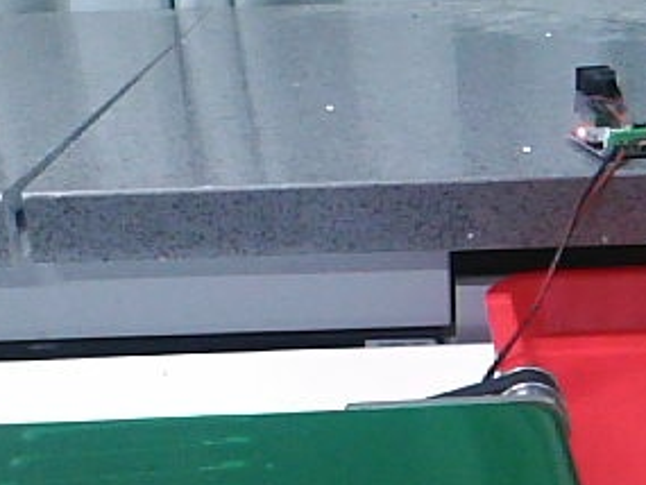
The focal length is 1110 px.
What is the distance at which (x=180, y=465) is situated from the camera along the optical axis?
371mm

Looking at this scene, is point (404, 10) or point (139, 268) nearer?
point (139, 268)

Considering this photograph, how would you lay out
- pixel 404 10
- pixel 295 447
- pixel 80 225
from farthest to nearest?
pixel 404 10 > pixel 80 225 > pixel 295 447

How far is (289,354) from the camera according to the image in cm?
60.3

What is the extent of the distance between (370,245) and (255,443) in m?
0.21

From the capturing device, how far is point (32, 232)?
58.3cm

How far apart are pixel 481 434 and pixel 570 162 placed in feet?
0.79

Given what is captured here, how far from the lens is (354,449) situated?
1.222 ft

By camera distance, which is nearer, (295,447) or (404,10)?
(295,447)

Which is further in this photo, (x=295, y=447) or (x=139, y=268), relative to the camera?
(x=139, y=268)

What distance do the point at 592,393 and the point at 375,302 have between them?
0.430ft

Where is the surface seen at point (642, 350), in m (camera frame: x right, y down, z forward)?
(0.166, 0.056, 0.574)

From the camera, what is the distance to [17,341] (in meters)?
0.63

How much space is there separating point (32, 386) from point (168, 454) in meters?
0.23

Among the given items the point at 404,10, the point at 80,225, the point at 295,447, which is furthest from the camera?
the point at 404,10

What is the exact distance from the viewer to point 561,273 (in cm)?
58.6

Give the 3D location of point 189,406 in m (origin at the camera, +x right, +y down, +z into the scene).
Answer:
(-0.067, 0.082, 0.558)

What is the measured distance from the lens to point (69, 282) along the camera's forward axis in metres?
0.61

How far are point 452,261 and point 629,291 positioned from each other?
94 mm

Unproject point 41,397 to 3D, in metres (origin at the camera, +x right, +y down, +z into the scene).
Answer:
(-0.144, 0.080, 0.576)

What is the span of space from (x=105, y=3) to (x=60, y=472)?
89.7cm

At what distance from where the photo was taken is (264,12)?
111.8 cm

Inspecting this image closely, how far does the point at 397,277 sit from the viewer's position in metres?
0.60
